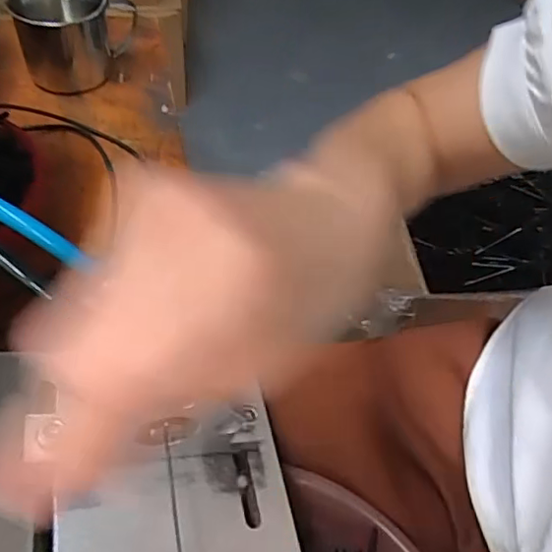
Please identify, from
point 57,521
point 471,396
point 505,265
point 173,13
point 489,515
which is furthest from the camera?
point 173,13

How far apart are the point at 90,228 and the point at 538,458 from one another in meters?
0.33

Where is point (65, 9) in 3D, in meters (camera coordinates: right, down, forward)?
(-0.175, -0.223, 0.448)

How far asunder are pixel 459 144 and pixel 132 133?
0.839ft

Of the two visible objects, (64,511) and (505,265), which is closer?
(64,511)

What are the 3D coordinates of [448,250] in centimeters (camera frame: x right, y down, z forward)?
(25.7, -4.1, 82.8)

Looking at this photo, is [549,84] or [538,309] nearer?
[549,84]

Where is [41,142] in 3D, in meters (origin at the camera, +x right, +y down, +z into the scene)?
(-0.178, -0.103, 0.418)

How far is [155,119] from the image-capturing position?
454 mm

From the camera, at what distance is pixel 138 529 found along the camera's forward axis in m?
0.24

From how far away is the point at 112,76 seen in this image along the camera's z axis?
473mm

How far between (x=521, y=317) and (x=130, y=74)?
0.39 m

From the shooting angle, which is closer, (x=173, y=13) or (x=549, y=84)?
(x=549, y=84)

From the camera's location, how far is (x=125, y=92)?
46.6 centimetres

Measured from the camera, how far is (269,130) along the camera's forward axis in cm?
163.3

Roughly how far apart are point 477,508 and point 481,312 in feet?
1.10

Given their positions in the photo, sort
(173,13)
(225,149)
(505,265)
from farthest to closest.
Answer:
(225,149)
(173,13)
(505,265)

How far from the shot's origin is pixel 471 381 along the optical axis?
1.452 feet

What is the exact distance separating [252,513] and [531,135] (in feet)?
0.75

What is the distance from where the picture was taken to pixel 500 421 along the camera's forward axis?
1.330ft

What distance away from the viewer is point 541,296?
0.45 m

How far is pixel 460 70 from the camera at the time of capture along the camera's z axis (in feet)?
1.07

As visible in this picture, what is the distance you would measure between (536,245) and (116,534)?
71.0cm
